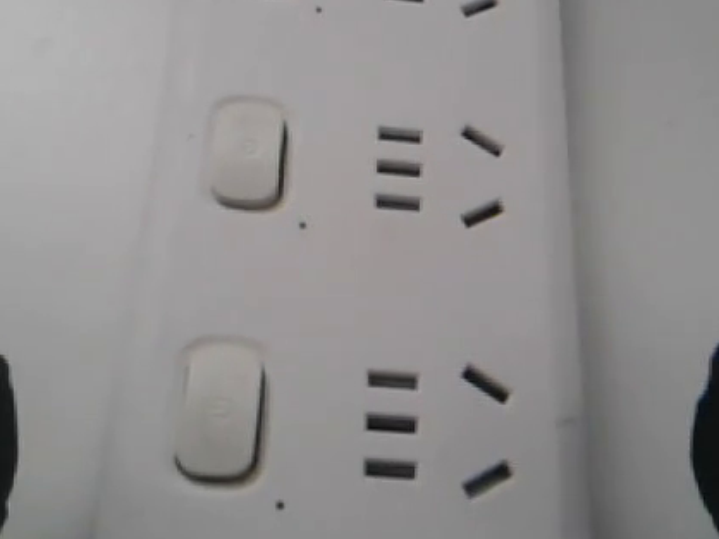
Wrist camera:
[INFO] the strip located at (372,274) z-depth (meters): 0.131
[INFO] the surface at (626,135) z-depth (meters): 0.181
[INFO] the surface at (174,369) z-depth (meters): 0.122
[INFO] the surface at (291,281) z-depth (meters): 0.129
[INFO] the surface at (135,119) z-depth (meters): 0.168
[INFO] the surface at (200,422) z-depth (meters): 0.119
